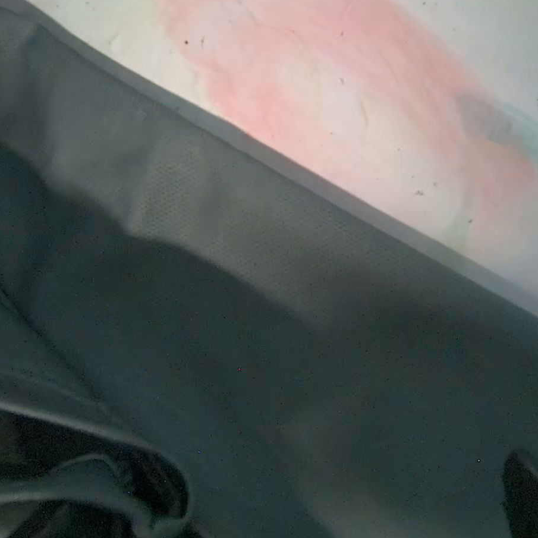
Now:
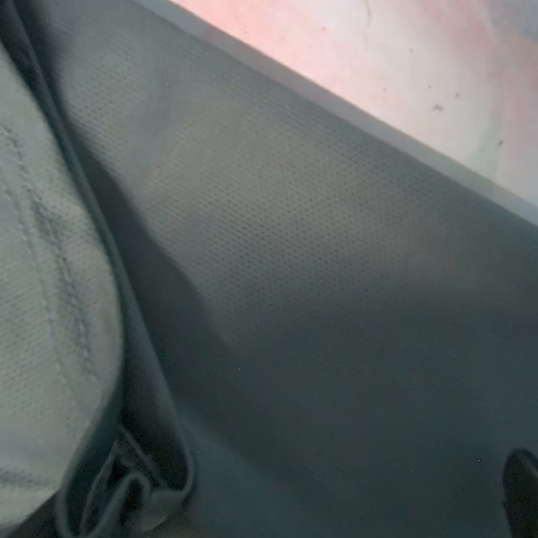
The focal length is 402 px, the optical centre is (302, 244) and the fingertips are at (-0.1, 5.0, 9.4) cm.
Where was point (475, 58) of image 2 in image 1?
[450, 155]
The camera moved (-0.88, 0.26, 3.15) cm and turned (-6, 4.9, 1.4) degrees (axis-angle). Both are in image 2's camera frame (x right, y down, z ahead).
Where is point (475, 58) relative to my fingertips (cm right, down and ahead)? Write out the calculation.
Same point in image 1: (450, 155)
Lens distortion: small
With the camera's turn undone = (450, 155) rotated by (6, -4.9, -1.4) degrees = (413, 109)
Disparity in x = 413 − 475 = -62 px
Pixels from centre = 413 − 302 = 111 px
Depth = (focal length × move right − pixels from centre × move ahead) ÷ disparity = (402 × (-0.88) − 111 × 3.15) ÷ (-62) = (-353.76 − 349.65) ÷ (-62) = -703.41 ÷ (-62) = 11.3 cm
Right of the camera ≈ 4.9 cm
Down from the camera ≈ -5.0 cm
From the fingertips = (right, down, depth) − fingertips = (4.9, -5.0, 11.3) − (-0.1, 5.0, 9.4) = (5.0, -10.0, 1.9) cm
Between the fingers? no
